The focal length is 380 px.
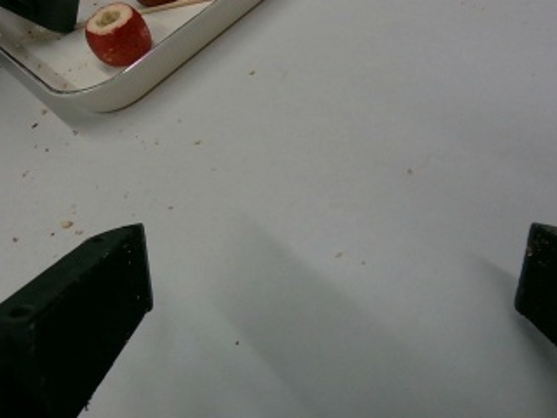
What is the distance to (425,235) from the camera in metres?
0.112

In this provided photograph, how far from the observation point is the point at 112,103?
0.588 ft

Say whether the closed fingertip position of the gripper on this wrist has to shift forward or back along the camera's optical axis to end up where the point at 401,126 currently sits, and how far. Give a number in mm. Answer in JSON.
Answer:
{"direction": "forward", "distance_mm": 26}

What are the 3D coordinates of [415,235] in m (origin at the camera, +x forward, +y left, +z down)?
(0.113, -0.042, 0.008)

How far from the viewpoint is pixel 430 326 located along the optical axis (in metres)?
0.098

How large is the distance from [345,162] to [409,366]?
0.070 m

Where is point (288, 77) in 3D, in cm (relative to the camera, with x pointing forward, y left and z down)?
(16.8, -0.5, -5.9)

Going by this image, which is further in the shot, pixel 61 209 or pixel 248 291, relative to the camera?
pixel 61 209

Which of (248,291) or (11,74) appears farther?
(11,74)

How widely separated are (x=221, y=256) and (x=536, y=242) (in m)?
0.089

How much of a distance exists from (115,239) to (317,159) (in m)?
0.080

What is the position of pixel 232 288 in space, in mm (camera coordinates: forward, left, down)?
(120, 14, 25)

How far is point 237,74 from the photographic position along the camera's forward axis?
0.587 ft

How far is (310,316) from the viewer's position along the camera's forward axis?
0.356 ft

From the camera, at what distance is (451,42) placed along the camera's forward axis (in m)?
0.154

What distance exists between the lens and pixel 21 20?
0.251m

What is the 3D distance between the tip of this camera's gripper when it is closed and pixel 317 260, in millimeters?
10

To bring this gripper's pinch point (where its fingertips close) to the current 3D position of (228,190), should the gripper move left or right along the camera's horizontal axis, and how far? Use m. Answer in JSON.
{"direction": "left", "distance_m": 0.033}

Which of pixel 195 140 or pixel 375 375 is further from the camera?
pixel 195 140

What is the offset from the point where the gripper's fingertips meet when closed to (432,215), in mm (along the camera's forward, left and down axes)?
(4, -34, -7)

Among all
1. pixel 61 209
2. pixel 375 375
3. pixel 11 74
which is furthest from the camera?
pixel 11 74

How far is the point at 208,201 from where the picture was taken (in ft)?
0.465

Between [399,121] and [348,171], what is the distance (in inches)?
1.14

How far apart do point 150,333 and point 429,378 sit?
0.082m

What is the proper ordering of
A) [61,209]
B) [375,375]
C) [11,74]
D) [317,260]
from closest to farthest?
[375,375], [317,260], [61,209], [11,74]

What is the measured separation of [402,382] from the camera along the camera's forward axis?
0.306ft

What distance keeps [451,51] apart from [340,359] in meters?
0.129
